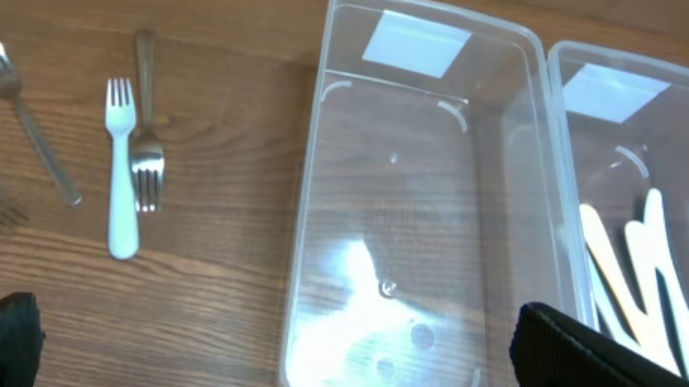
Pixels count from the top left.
the metal fork near (2, 77) distance (gripper tips) - 16.4 in.
the white plastic fork near (119, 108) L/R - Left.
TCP to the white plastic fork near (119, 108) along tool axis - 12.7 in.
